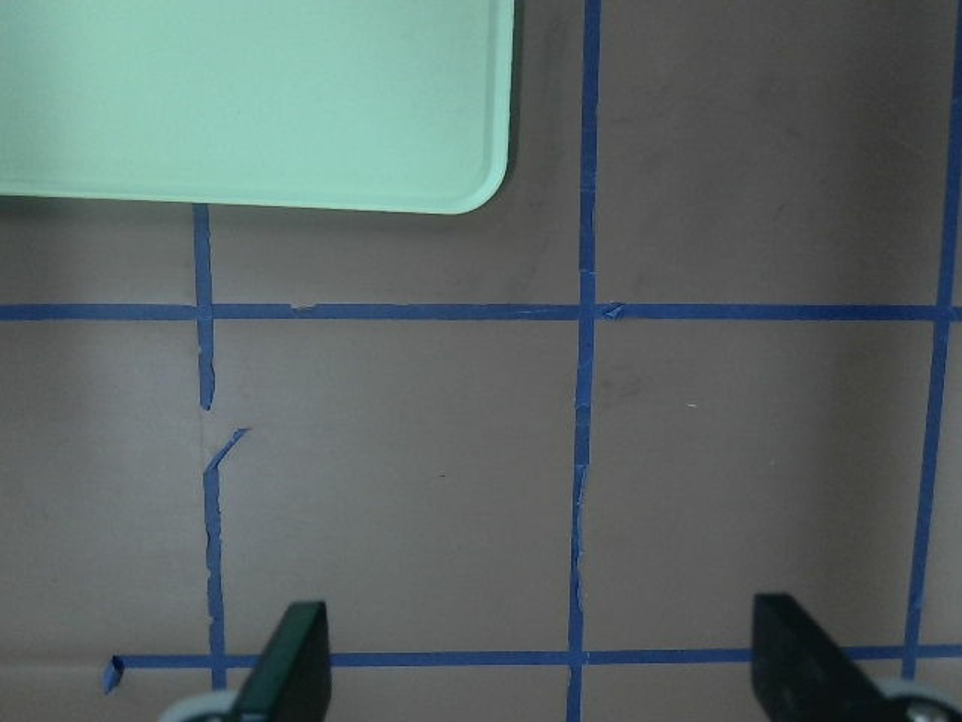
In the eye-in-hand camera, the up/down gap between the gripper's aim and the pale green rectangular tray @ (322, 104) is 18.7 centimetres up.
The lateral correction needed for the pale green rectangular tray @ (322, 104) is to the left.
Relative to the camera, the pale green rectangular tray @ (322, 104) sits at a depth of 42.7 centimetres.
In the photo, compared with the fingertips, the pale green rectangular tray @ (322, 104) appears higher.
